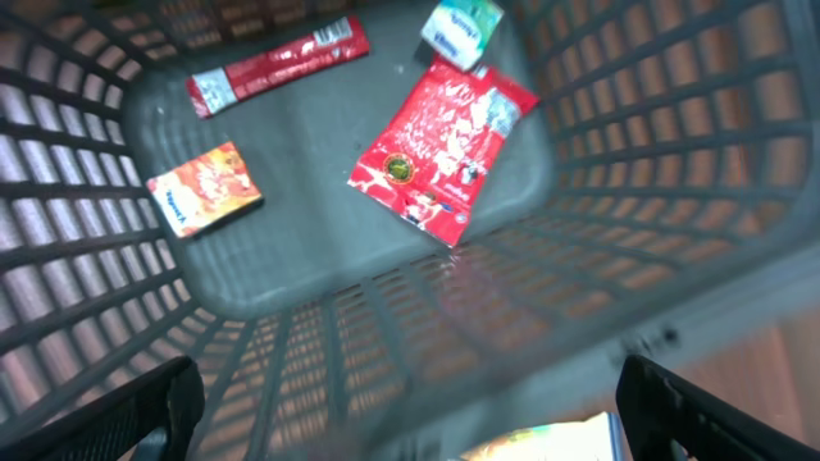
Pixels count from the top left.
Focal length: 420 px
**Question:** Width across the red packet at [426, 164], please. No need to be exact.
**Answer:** 0.10m

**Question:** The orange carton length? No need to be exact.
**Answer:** 0.07m

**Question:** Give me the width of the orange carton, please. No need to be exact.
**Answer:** 0.05m

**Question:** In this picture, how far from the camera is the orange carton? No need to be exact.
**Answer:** 0.33m

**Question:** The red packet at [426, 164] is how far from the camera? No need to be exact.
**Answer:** 0.37m

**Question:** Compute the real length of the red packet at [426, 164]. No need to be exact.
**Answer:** 0.16m

